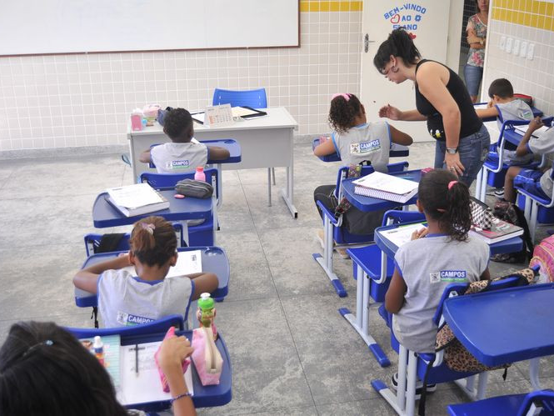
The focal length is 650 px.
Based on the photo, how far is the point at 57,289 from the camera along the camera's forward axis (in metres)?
4.36

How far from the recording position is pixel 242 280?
444cm

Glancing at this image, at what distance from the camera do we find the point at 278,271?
4559 millimetres

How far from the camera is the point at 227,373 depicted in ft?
6.73

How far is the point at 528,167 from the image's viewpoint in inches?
199

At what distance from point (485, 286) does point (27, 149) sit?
6.23 m

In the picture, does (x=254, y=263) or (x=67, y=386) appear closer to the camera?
(x=67, y=386)

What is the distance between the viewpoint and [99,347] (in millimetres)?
2069

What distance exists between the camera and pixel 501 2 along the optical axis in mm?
6211

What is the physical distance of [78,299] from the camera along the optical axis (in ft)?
8.50

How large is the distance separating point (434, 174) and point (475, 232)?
49 cm

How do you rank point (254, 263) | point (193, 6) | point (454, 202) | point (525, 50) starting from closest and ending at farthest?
point (454, 202), point (254, 263), point (525, 50), point (193, 6)

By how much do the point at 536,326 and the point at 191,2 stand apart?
5860 mm

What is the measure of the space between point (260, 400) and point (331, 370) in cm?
44

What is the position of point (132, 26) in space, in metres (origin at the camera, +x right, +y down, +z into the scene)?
(-1.56, -1.97, 7.07)

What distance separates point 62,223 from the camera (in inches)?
215

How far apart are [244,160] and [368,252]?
2.24 meters

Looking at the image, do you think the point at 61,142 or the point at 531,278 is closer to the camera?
the point at 531,278

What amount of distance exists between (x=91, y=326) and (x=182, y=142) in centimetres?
133

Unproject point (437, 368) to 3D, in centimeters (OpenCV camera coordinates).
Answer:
(65, 65, 263)

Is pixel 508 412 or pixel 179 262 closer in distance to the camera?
pixel 508 412

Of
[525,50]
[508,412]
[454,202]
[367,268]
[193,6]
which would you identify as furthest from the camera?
[193,6]

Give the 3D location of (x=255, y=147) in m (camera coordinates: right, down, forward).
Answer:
(-0.18, -0.51, 5.44)
